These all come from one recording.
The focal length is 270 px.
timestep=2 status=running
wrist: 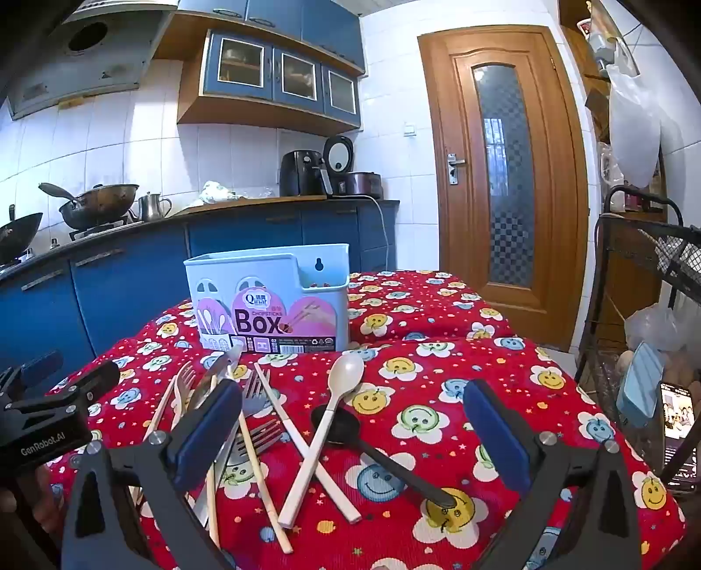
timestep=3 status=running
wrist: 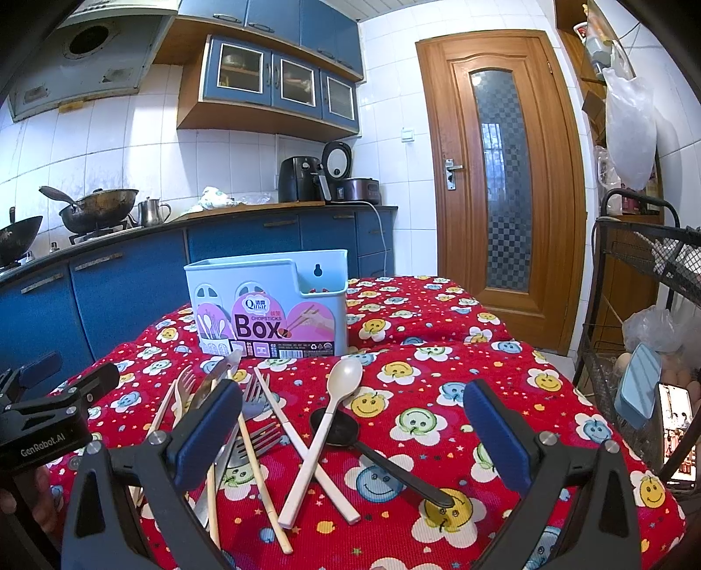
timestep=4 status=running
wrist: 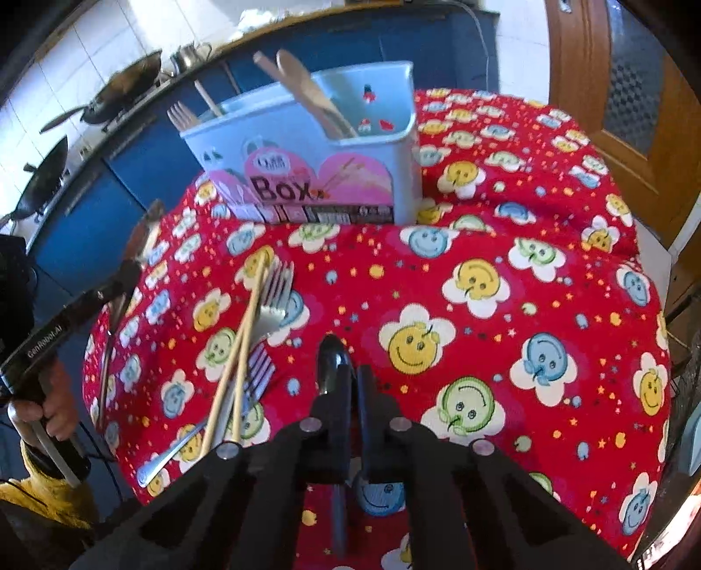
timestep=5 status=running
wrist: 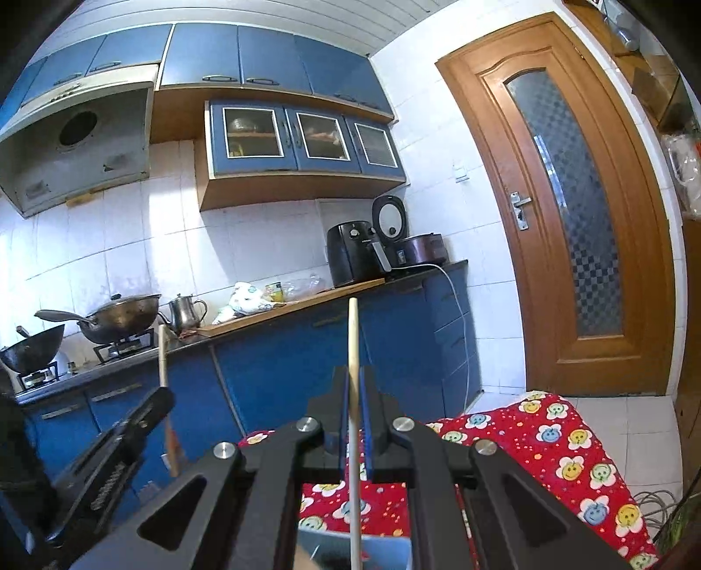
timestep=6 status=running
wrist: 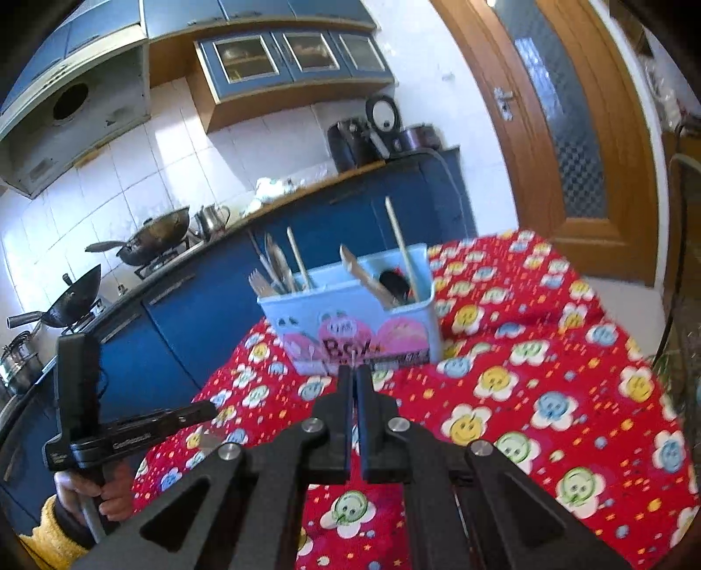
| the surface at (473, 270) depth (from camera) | 392 mm |
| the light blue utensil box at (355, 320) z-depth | 263 mm |
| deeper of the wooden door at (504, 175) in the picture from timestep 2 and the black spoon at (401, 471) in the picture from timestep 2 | the wooden door |
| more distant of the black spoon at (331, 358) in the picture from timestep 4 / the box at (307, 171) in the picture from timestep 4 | the box |
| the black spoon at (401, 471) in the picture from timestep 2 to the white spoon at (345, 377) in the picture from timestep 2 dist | 108 mm |
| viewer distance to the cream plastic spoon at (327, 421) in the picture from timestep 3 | 167 mm |
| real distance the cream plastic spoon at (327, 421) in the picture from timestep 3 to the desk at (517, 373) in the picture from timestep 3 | 176 mm |
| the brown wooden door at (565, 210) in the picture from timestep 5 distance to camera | 845 mm |
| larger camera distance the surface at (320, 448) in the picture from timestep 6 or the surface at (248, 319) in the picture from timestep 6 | the surface at (248, 319) in the picture from timestep 6 |
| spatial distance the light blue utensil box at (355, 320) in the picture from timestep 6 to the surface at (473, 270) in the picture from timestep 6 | 239 mm |
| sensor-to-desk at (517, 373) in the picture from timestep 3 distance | 209 mm |
